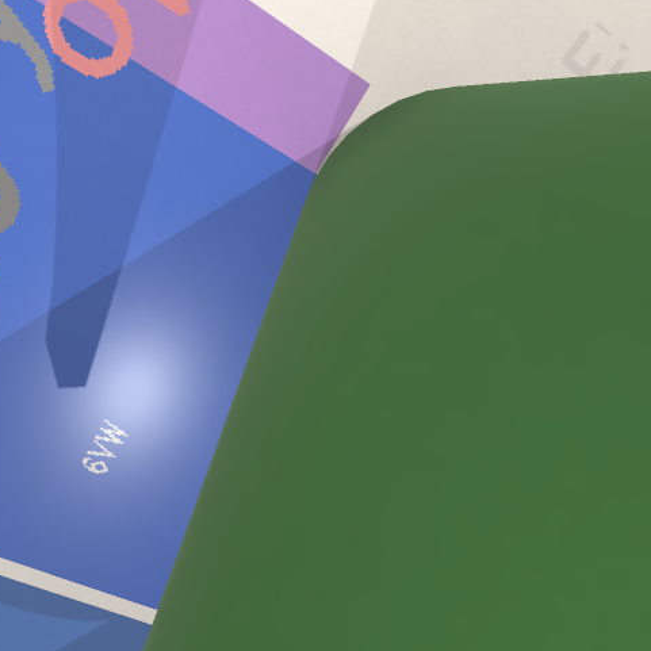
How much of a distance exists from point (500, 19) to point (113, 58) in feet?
0.20

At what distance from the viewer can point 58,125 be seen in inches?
3.84

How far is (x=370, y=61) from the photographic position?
96 millimetres

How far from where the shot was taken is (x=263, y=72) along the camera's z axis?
0.313ft

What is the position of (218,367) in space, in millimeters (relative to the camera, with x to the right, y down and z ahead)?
(-23, 9, 121)

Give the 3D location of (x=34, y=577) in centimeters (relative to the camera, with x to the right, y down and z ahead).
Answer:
(-7.7, 6.7, 14.9)

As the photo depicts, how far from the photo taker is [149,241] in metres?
0.11

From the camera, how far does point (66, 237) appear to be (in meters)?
0.11

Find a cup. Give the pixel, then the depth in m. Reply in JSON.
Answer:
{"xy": [460, 429], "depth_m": 0.014}

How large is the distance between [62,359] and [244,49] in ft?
0.23

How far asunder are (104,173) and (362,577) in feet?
0.34

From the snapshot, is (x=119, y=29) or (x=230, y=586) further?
(x=119, y=29)

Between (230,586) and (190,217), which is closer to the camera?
(230,586)

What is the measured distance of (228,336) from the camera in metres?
0.12

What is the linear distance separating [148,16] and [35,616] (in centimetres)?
15.4

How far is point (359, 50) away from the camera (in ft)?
0.31

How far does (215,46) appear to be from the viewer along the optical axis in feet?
0.31
